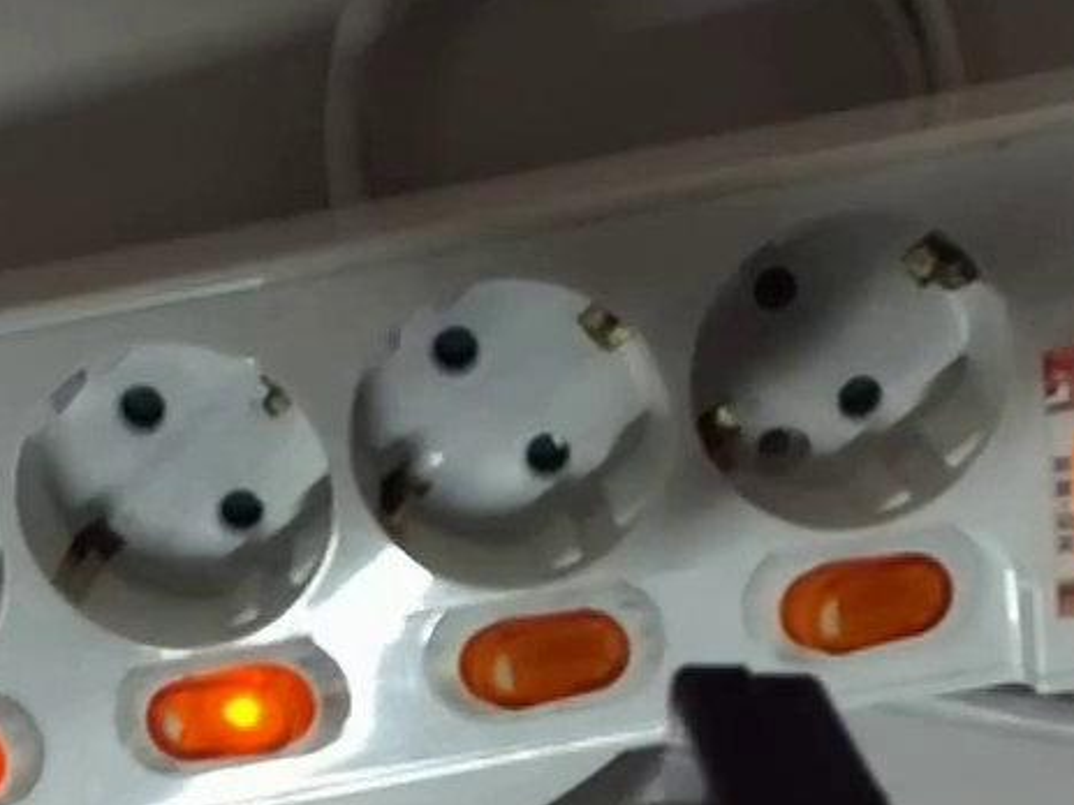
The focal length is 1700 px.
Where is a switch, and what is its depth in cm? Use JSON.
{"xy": [864, 602], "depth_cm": 21.9}
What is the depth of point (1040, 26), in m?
0.246
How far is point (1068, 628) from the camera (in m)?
0.219
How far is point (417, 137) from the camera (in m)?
0.242
